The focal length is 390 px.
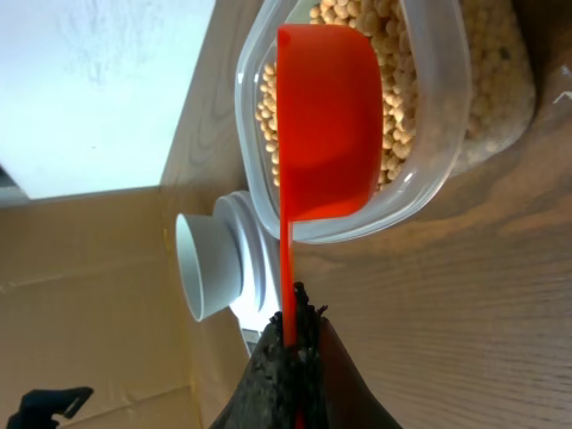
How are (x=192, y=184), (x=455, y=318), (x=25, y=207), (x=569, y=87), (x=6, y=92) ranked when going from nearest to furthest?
(x=569, y=87) → (x=455, y=318) → (x=6, y=92) → (x=192, y=184) → (x=25, y=207)

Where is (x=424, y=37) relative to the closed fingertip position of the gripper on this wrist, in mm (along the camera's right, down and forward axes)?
(39, -85, 14)

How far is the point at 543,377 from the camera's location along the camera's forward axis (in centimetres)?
16.7

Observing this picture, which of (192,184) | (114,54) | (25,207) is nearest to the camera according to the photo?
(114,54)

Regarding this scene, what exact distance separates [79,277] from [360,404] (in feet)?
3.944

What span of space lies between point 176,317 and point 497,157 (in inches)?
44.27

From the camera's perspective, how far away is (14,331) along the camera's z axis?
39.66 inches

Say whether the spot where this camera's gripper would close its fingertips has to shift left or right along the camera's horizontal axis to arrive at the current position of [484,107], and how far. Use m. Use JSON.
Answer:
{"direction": "right", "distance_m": 0.069}

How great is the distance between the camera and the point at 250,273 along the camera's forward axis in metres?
0.389

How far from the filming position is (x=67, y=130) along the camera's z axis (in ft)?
2.411

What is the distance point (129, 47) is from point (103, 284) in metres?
0.786

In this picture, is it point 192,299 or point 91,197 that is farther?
point 91,197

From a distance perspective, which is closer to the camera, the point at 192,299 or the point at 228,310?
the point at 192,299

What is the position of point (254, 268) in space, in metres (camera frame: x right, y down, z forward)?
(-0.031, 0.054, 0.385)

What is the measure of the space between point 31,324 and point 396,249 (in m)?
1.113

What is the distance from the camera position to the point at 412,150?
0.399 feet

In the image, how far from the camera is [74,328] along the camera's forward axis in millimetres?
1059

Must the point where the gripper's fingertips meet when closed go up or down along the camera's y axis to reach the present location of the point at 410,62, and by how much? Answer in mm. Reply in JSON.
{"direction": "up", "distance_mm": 91}

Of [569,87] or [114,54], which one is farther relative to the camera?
[114,54]

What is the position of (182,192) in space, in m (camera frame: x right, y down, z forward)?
(-0.225, -0.048, 0.847)

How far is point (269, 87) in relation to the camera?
230 mm

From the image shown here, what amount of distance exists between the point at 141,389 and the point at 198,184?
2.338 ft

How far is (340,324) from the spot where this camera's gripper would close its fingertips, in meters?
0.235

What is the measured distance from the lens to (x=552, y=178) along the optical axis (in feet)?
0.500

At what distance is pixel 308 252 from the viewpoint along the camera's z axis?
352 millimetres

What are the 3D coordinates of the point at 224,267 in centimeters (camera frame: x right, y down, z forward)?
(-6.2, 5.4, 39.4)

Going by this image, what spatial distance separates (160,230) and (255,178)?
102.7cm
